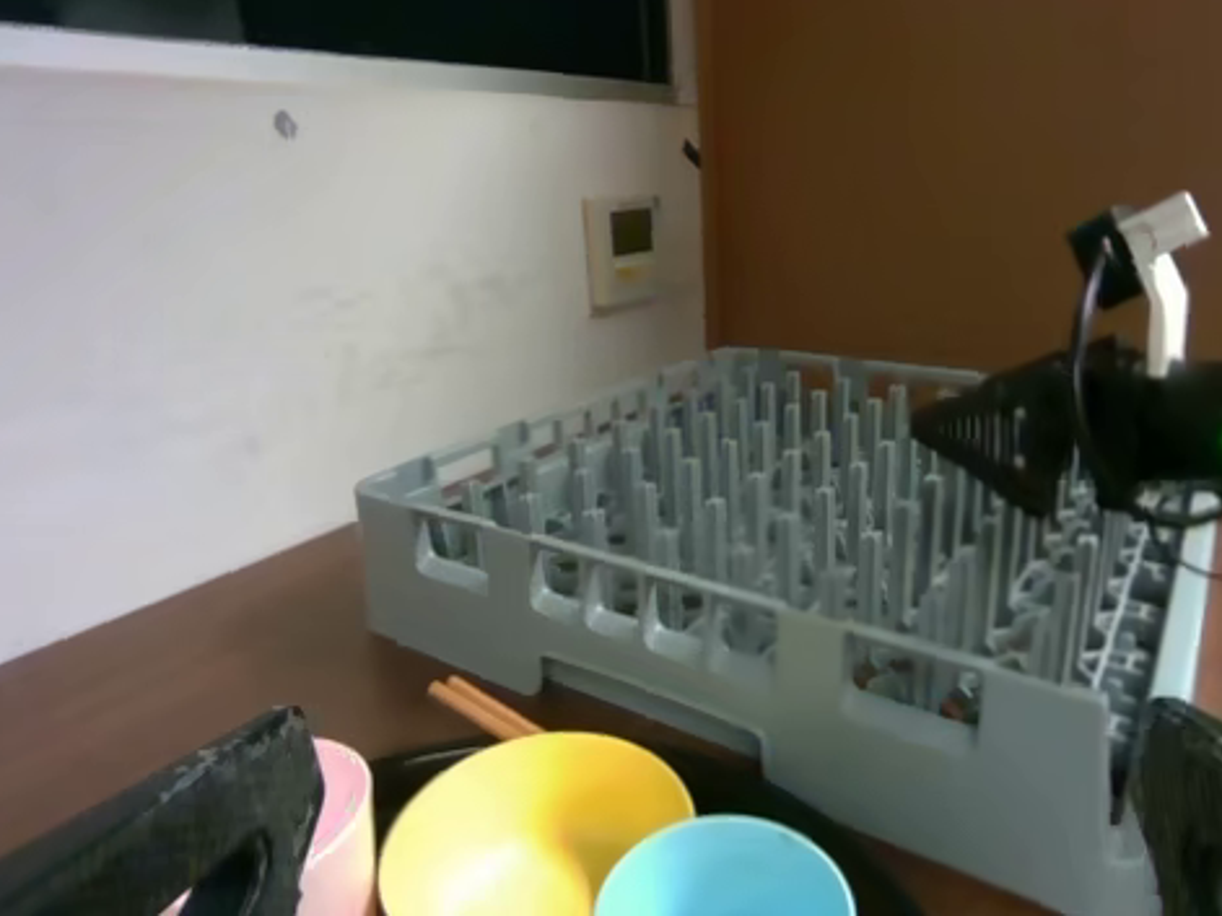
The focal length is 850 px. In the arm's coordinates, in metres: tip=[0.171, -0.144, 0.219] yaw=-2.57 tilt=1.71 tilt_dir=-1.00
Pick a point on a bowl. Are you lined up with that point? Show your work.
Bowl: pixel (535, 826)
Spot straight below the gripper: below the image
Gap right in the image ~ -0.091 m
Gap up in the image ~ 0.220 m
Image right, in the arm's axes = (cos(yaw), sin(yaw)) = (cos(-2.57), sin(-2.57)) = (-0.841, -0.541)
Image up, in the arm's axes = (-sin(yaw), cos(yaw)) = (0.541, -0.841)
Move = gap right * image right + gap up * image up = -0.091 * (-0.841, -0.541) + 0.220 * (0.541, -0.841) = (0.196, -0.136) m
Target = tip + move = (0.171, -0.144) + (0.196, -0.136) = (0.367, -0.280) m
Length of the move = sqrt(0.196**2 + (-0.136)**2) = 0.239 m
Lined up (within 0.02 m)? 0.239 >= 0.02, so no
